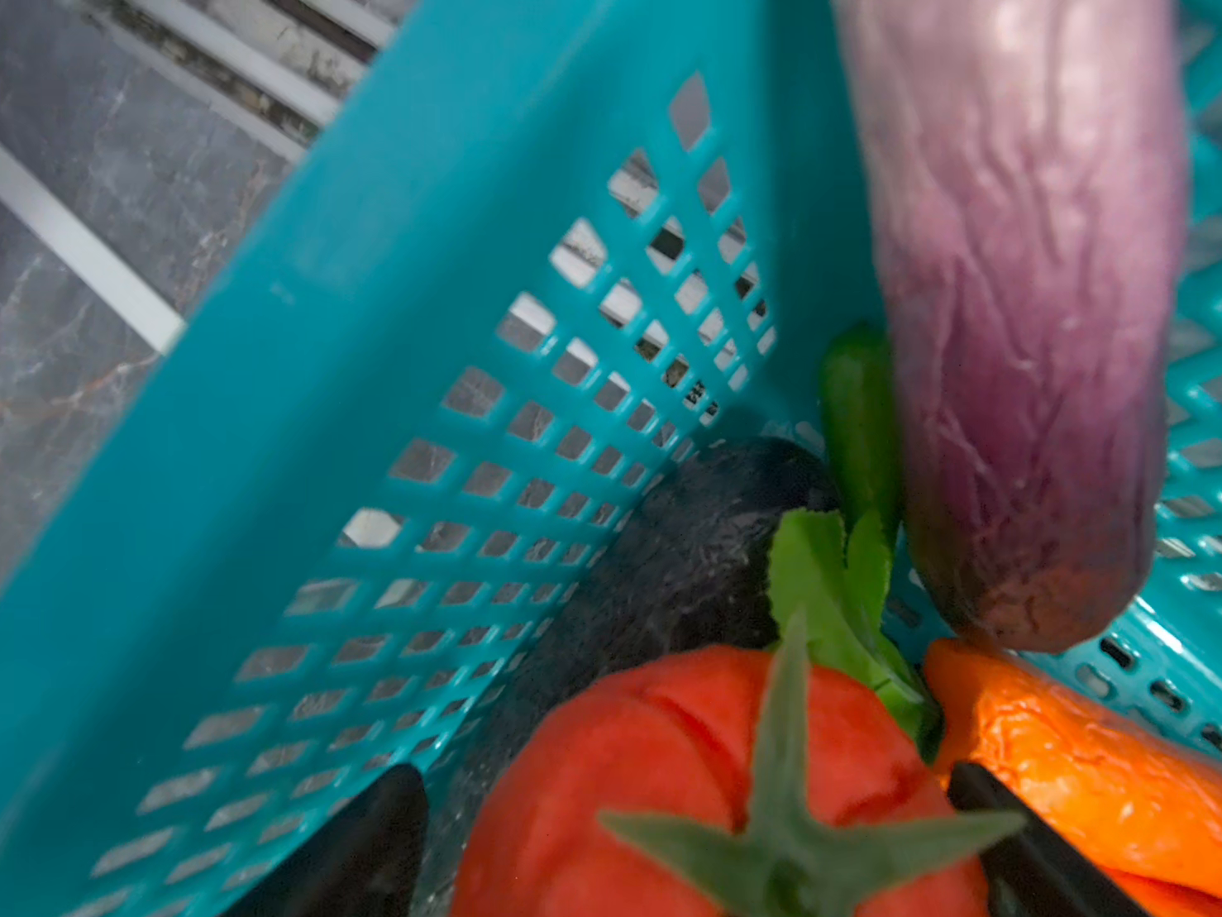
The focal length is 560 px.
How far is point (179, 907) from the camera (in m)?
0.091
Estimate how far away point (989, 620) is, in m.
0.104
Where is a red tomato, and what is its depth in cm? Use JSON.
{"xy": [612, 774], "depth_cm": 7.0}
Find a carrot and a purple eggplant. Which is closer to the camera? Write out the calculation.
Carrot: at (1127, 774), depth ≈ 10.9 cm
Purple eggplant: at (1023, 344), depth ≈ 6.1 cm
Compare the depths: 6.1 < 10.9
Closer: purple eggplant
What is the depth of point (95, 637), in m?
0.055
